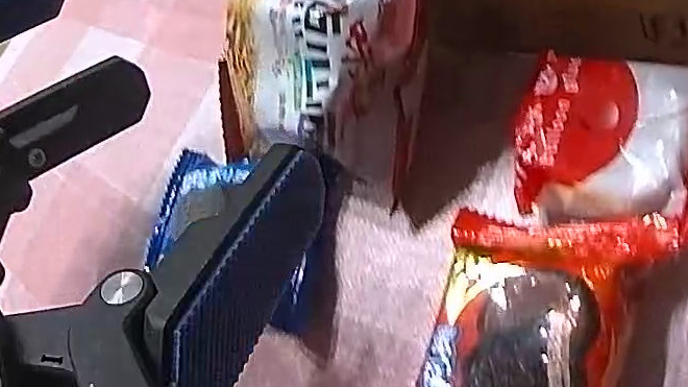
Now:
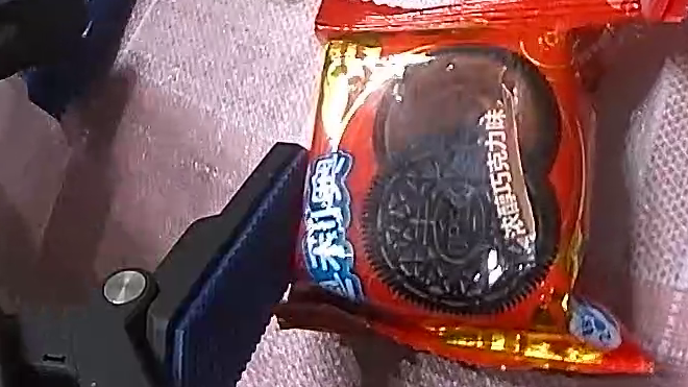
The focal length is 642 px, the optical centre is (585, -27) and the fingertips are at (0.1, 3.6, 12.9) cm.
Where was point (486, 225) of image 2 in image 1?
[540, 383]
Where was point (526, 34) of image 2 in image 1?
[587, 263]
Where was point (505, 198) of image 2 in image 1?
[553, 368]
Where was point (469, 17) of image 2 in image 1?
[549, 239]
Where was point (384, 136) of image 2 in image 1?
[484, 320]
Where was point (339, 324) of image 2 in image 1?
out of view
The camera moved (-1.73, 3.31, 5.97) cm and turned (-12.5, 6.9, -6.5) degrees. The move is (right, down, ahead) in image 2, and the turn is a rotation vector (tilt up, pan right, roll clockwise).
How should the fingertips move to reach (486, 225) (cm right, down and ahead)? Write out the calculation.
Match in image 1: (540, 383)
Lens distortion: too large to triangulate
Estimated depth ≈ 10.8 cm
Right of the camera ≈ -1.8 cm
Down from the camera ≈ 4.5 cm
Offset = (right, down, depth) − fingertips = (-1.8, 4.5, 10.8) − (0.1, 3.6, 12.9) = (-1.9, 0.9, -2.1) cm
Would closing now pinch that exact spot? yes
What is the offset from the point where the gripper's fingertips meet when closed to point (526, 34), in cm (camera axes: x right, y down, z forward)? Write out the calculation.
Match in image 1: (587, 263)
Lens distortion: too large to triangulate
Estimated depth ≈ 13.0 cm
Right of the camera = (x − centre x) × depth ÷ focal length = (526 − 585) × 13.0 ÷ 642 = -1.2 cm
Down from the camera = (y − centre y) × depth ÷ focal length = (34 − (-27)) × 13.0 ÷ 642 = 1.2 cm
Offset = (right, down, depth) − fingertips = (-1.2, 1.2, 13.0) − (0.1, 3.6, 12.9) = (-1.3, -2.4, 0.1) cm
Would closing now pinch that exact spot? no
